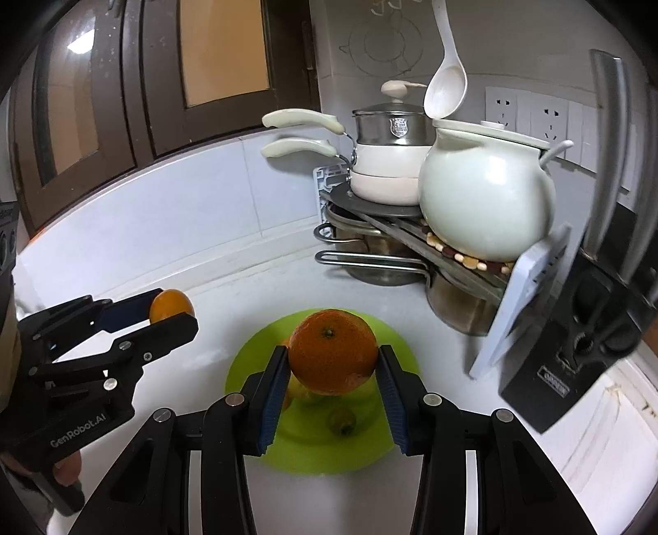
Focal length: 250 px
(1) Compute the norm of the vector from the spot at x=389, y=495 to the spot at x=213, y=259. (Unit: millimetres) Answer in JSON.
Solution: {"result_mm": 465}
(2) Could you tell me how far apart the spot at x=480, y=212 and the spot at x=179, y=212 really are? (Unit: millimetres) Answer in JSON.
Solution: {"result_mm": 457}
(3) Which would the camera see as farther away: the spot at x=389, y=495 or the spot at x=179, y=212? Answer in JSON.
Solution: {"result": "spot at x=179, y=212"}
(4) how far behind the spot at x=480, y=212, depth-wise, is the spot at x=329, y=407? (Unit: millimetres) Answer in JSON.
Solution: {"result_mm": 66}
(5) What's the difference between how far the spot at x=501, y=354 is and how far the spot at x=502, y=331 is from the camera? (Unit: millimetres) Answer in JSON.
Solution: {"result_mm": 60}
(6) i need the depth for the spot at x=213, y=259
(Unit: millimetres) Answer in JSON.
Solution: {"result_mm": 451}
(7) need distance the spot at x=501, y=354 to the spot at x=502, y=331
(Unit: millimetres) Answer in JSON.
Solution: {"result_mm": 89}
